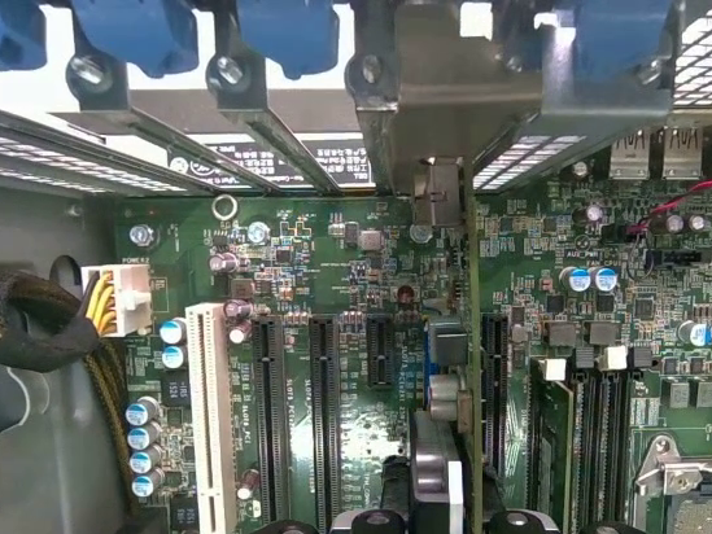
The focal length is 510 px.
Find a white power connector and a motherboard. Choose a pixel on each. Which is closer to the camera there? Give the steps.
White power connector: at (131, 278), depth: about 17.0 cm
Motherboard: at (650, 392), depth: about 19.4 cm
Compare the depths: 17.0 < 19.4
Closer to the camera: white power connector
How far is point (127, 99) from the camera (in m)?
0.07
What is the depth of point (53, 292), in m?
0.15
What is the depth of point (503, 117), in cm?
8.4
